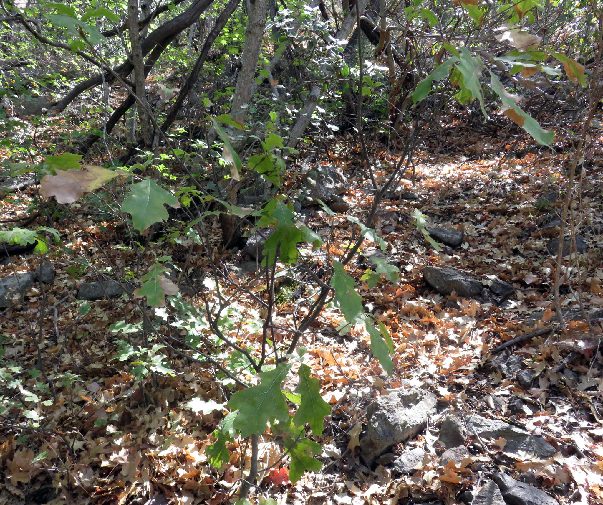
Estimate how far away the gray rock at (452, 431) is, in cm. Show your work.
Opposite edges: (449, 414), (449, 448)
Actual size ≈ 22.2 cm
Size in the image = 448 - 414 = 34 px
Focal length ≈ 360 px
Depth = focal length · actual size / size in the image = 360 · 22.2 / 34 = 235.1 cm
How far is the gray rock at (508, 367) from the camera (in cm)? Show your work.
Opposite edges: (492, 364), (524, 364)
Actual size ≈ 26.0 cm
Size in the image = 524 - 492 = 32 px
Depth = focal length · actual size / size in the image = 360 · 26.0 / 32 = 292.5 cm
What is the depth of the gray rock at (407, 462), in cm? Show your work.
Opposite edges: (417, 447), (400, 474)
Actual size ≈ 20.2 cm
Size in the image = √((417 - 400)² + (474 - 447)²) = 32 px
Depth = focal length · actual size / size in the image = 360 · 20.2 / 32 = 227.2 cm
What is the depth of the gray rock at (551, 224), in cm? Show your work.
Opposite edges: (539, 227), (560, 221)
Actual size ≈ 26.5 cm
Size in the image = √((560 - 539)² + (227 - 221)²) = 22 px
Depth = focal length · actual size / size in the image = 360 · 26.5 / 22 = 433.6 cm
